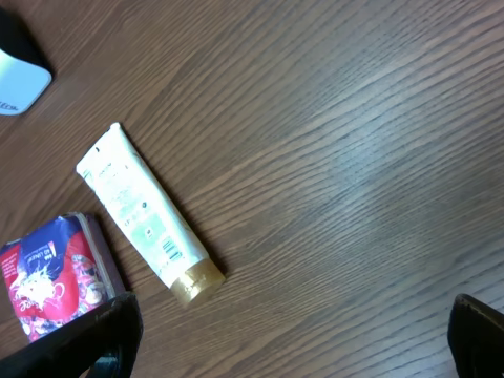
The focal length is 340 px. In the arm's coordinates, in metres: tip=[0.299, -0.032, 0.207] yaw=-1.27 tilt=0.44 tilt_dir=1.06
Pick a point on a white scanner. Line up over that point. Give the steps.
White scanner: pixel (5, 75)
Spot straight below the gripper: (369, 200)
Error right in the picture ≈ -0.392 m
Error up in the picture ≈ 0.125 m
Picture right, in the arm's axes = (cos(yaw), sin(yaw)) = (cos(-1.27), sin(-1.27)) = (0.296, -0.955)
Picture up, in the arm's axes = (-sin(yaw), cos(yaw)) = (0.955, 0.296)
Move = error right × picture right + error up × picture up = -0.392 × (0.296, -0.955) + 0.125 × (0.955, 0.296) = (0.003, 0.411) m
Target = tip + move = (0.299, -0.032) + (0.003, 0.411) = (0.302, 0.379) m
Distance to move = √(0.003² + 0.411²) = 0.411 m
Lined up to begin with (within 0.02 m)? 0.411 ≥ 0.02, so no
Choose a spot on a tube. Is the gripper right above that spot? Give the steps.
Tube: pixel (112, 168)
Spot straight below the gripper: (369, 200)
Error right in the picture ≈ -0.270 m
Error up in the picture ≈ 0.023 m
Picture right, in the arm's axes = (cos(yaw), sin(yaw)) = (cos(-1.27), sin(-1.27)) = (0.296, -0.955)
Picture up, in the arm's axes = (-sin(yaw), cos(yaw)) = (0.955, 0.296)
Move = error right × picture right + error up × picture up = -0.270 × (0.296, -0.955) + 0.023 × (0.955, 0.296) = (-0.058, 0.265) m
Target = tip + move = (0.299, -0.032) + (-0.058, 0.265) = (0.241, 0.233) m
Distance to move = √((-0.058)² + 0.265²) = 0.271 m
Lined up (within 0.02 m)? 0.271 ≥ 0.02, so no
